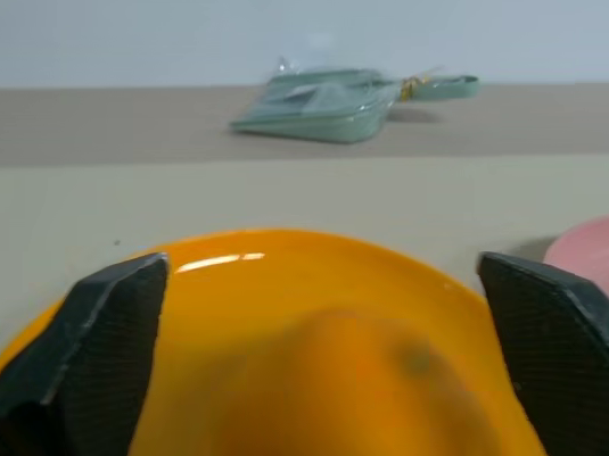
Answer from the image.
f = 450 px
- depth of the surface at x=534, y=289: 8.1cm.
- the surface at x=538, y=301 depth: 8.0cm.
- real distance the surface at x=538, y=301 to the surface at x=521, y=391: 1.9cm.
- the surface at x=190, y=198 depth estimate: 30.0cm.
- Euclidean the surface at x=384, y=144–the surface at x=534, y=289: 32.5cm.
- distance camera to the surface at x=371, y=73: 47.1cm.
